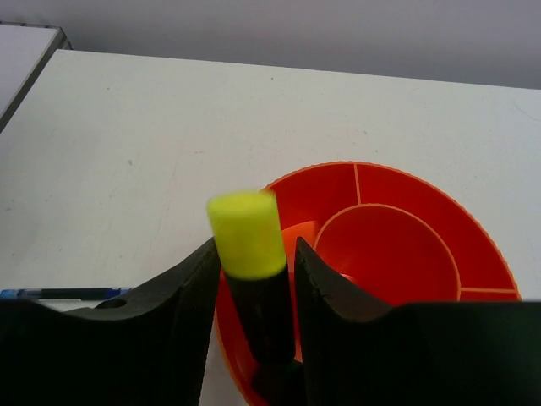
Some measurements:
Pixel 445,156 appears at a camera distance of 32.6 centimetres.
Pixel 128,154 appears at a camera distance of 31.2 centimetres.
Pixel 305,221 appears at a camera distance of 23.1 centimetres.
Pixel 119,168 appears at a camera distance of 30.3 centimetres.
